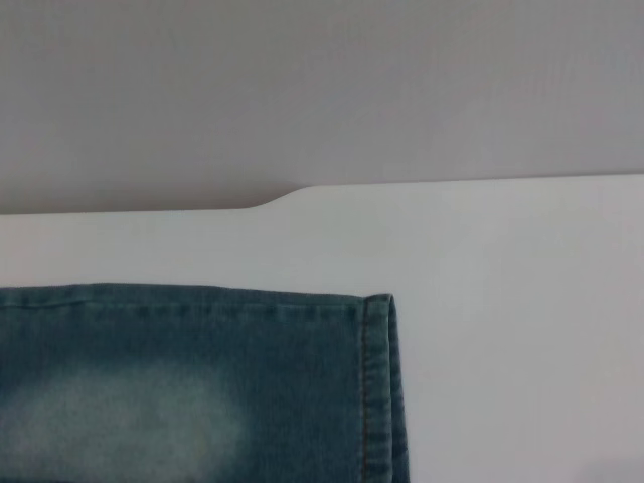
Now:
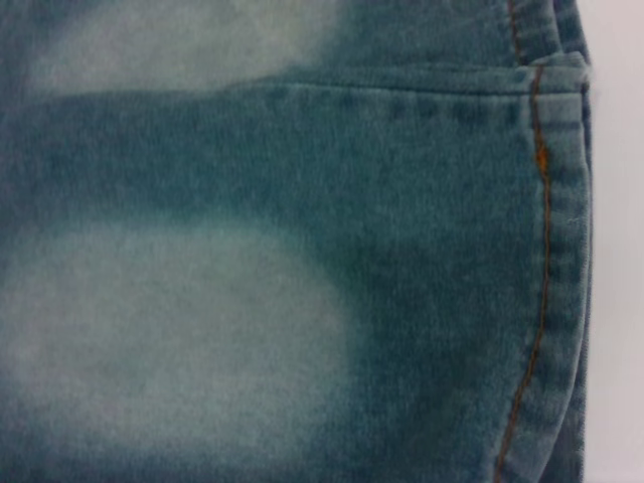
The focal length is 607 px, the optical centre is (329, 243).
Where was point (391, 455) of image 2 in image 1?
out of view
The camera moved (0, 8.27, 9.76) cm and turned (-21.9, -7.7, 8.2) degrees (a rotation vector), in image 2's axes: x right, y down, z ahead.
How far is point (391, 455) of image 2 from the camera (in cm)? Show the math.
Same point in image 1: out of view, so can't triangulate
Depth ≈ 21.5 cm
